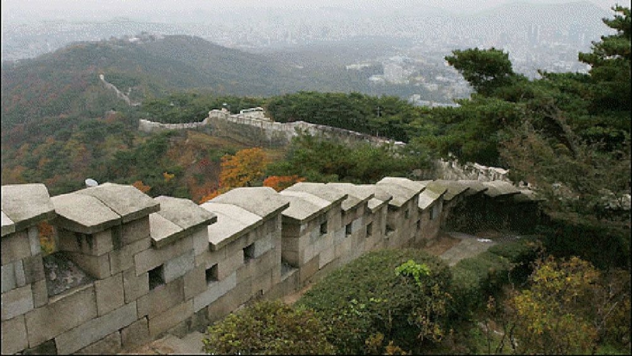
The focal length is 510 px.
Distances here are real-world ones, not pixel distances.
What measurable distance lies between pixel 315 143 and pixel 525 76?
9990 millimetres

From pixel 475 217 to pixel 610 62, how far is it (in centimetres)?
491

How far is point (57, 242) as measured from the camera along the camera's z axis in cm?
450

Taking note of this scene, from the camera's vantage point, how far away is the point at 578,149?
7.56m

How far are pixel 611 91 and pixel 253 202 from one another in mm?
6696

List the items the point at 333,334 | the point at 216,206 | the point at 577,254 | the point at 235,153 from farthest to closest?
the point at 235,153, the point at 577,254, the point at 216,206, the point at 333,334

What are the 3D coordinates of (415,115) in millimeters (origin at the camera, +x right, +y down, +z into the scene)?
(7166, -4476, 36906)

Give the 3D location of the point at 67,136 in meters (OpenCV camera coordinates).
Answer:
(-21.92, -3.66, 45.25)

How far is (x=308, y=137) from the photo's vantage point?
70.8 feet

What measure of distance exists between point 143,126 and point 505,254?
52.7 metres

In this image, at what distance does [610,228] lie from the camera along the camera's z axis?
7.00 m

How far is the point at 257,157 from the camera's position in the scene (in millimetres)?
31766

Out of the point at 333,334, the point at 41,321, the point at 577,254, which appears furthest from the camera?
the point at 577,254

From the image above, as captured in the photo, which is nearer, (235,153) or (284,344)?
(284,344)

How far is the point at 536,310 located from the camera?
18.1 ft

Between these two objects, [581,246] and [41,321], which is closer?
[41,321]

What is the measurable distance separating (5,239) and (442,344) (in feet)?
14.6

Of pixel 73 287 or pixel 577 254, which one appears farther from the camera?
pixel 577 254

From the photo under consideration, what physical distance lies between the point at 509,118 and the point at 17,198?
8560 mm

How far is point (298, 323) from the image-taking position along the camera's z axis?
4.38 meters

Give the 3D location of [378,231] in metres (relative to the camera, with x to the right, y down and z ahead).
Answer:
(1.08, 0.92, 8.83)

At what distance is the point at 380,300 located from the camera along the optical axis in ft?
17.2

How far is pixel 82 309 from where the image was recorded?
4.32 metres
